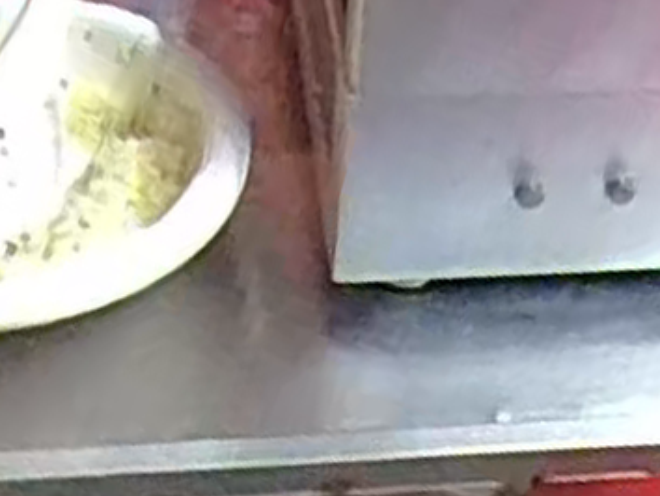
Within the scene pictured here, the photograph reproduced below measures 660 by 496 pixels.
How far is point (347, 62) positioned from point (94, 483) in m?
0.202

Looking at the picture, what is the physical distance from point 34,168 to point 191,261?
0.344 feet

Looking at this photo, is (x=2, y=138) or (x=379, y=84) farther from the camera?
(x=2, y=138)

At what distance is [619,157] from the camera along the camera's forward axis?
636mm

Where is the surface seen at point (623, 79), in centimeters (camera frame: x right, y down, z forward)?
(11.9, -6.8, 60.9)

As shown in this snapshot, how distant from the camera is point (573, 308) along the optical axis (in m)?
0.688

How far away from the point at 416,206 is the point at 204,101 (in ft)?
0.402

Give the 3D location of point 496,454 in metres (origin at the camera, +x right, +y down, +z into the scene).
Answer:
(0.067, 0.083, 0.591)

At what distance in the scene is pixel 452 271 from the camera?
67.1 centimetres

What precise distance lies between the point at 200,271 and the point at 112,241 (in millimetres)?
51

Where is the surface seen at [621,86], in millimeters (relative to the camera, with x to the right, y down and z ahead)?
(119, -65, 611)

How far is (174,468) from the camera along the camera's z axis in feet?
1.887

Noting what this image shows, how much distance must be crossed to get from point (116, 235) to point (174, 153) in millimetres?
77

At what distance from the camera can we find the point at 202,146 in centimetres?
68.5

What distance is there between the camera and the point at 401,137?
62.3 centimetres

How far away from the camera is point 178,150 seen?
694 mm

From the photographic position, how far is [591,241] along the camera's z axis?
667 millimetres

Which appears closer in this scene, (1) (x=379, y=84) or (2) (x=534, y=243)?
(1) (x=379, y=84)

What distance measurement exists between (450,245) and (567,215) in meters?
0.053

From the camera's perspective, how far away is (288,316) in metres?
0.672
